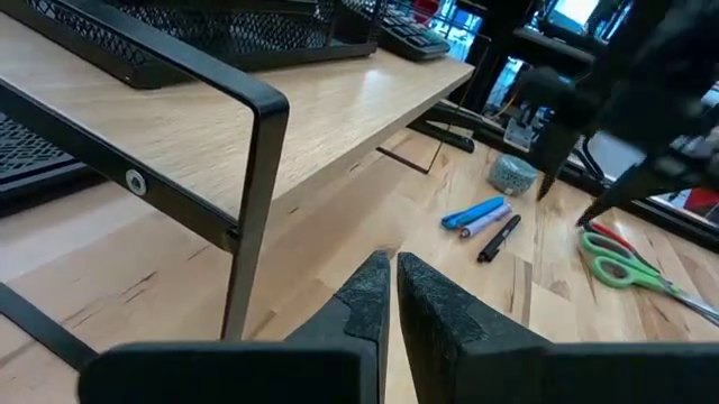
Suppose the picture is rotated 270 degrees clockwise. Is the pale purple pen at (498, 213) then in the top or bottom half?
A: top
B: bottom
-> A
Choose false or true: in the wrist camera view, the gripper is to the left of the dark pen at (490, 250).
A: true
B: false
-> A
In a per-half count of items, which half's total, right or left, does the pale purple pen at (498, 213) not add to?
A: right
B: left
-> B
